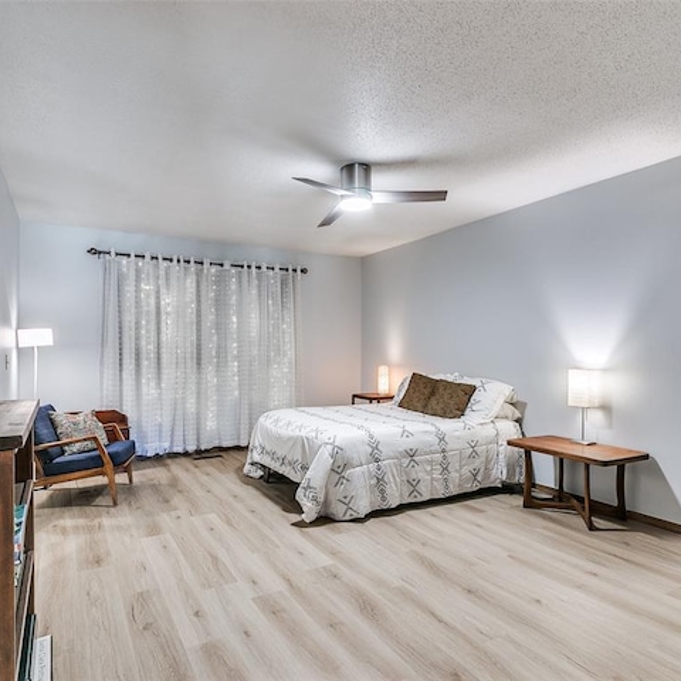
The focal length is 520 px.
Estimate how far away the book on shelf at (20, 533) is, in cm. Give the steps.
Endpoints: (21, 503), (18, 563)
True size: about 18.4 cm
Size in the image = sqrt((21 - 18)^2 + (563 - 503)^2) = 60 px
Distance = focal length * true size / size in the image = 520 * 18.4 / 60 = 159.5 cm
